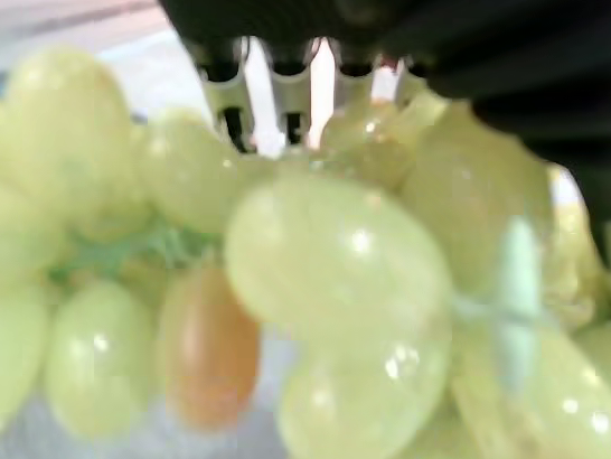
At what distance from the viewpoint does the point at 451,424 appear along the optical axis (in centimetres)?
6.9

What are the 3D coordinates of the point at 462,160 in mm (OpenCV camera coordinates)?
(33, -14, 72)

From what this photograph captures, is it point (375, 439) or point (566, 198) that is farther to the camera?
point (566, 198)

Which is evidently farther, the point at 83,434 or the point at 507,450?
the point at 83,434

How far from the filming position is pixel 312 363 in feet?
0.209

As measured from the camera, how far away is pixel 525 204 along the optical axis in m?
0.067

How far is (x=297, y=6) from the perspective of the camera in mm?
62

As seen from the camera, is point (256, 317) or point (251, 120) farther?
point (251, 120)

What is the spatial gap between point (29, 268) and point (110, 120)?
0.128 ft

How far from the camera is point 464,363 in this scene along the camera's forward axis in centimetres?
6.5

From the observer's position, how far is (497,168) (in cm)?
7.0

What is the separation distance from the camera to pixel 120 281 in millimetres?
93

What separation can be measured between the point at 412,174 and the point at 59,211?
0.080 m

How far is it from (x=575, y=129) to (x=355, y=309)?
0.045 meters

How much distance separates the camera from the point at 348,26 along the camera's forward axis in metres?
0.066

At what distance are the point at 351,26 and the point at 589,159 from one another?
49mm

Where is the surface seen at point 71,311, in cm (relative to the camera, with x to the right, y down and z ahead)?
(-5.6, 2.0, 8.6)
